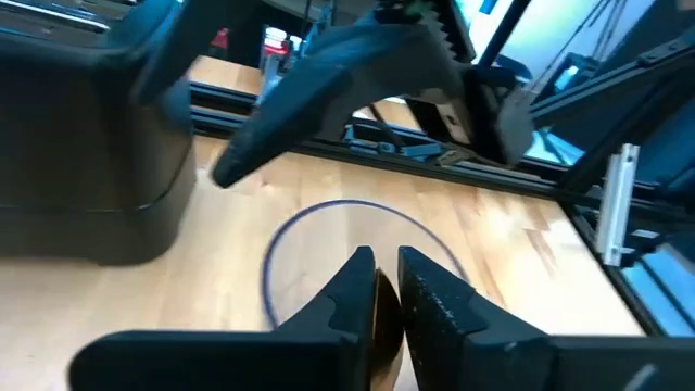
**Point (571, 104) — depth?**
around 39.1 cm

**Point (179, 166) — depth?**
around 26.2 cm

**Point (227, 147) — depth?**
around 10.7 cm

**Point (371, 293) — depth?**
around 7.5 cm

